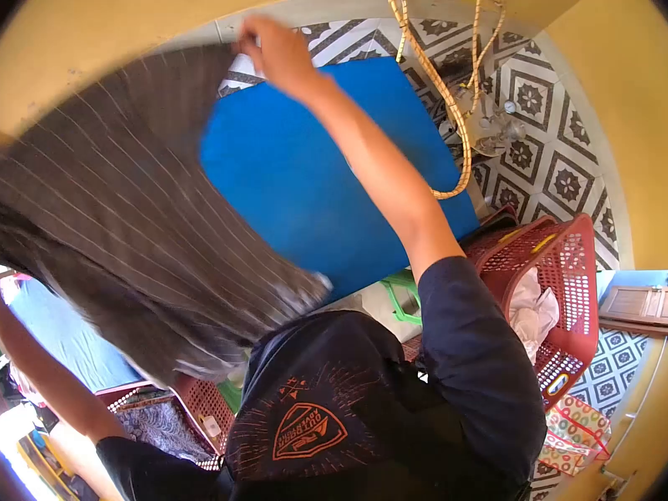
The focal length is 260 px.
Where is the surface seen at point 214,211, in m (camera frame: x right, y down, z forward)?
(-0.207, -0.066, 0.410)

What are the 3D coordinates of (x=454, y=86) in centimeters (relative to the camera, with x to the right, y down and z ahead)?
(62.3, -84.8, 103.2)

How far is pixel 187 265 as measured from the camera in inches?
14.84

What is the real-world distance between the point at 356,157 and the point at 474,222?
61.2 cm

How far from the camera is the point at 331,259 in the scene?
23.28 inches

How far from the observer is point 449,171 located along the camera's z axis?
72.1 centimetres

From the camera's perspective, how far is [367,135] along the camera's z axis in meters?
0.28

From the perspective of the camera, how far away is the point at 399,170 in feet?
0.95

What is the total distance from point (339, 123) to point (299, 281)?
1.269ft

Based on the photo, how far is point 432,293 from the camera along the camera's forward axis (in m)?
0.25

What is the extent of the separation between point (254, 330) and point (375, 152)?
481 millimetres

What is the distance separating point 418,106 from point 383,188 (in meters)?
0.60

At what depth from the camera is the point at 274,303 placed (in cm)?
56.9

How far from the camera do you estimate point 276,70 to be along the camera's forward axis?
23.9cm

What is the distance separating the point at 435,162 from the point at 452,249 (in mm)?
538

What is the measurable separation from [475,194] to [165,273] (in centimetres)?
178.5

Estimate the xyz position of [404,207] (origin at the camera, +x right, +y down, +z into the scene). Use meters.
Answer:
(0.085, -0.052, 0.303)

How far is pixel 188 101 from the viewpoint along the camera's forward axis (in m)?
0.26
